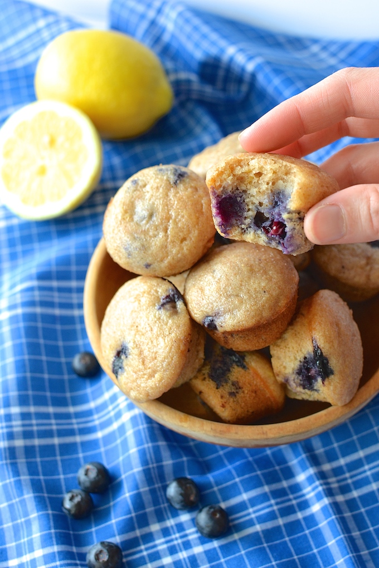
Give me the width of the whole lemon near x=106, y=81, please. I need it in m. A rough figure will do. 0.05 m
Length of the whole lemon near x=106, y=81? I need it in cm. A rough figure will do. 8 cm
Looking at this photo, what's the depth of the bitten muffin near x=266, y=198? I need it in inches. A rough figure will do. 11 in
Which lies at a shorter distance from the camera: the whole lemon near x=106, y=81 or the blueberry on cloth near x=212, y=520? the blueberry on cloth
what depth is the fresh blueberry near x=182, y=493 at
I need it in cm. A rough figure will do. 32 cm
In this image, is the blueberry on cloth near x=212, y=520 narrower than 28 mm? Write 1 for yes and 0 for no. 1
